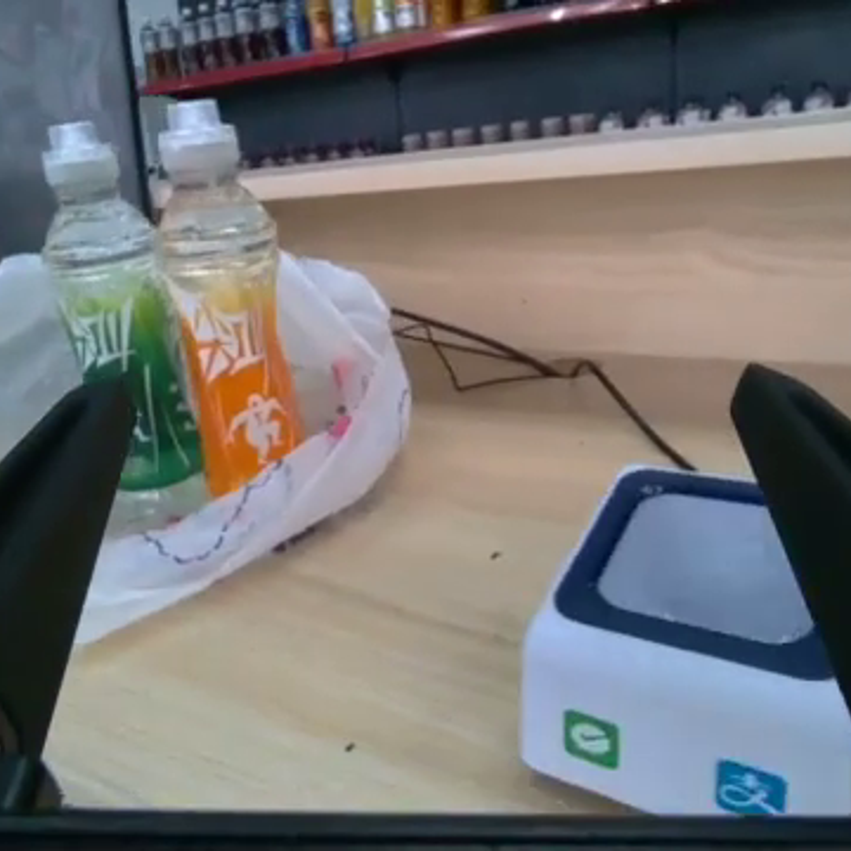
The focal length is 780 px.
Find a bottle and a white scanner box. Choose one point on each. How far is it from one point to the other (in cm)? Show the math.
Bottle: pixel (221, 244), depth ~ 39.7 cm
White scanner box: pixel (686, 719), depth ~ 22.4 cm
Difference across the image ~ 24.7 cm
Depth difference = 39.7 - 22.4 = 17.3 cm
Straight-line distance = sqrt(difference across the image**2 + depth difference**2) = sqrt(24.7**2 + 17.3**2) = 30.2 cm
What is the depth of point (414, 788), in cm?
27.3
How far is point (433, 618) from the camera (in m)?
0.358
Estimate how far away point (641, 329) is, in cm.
62.9
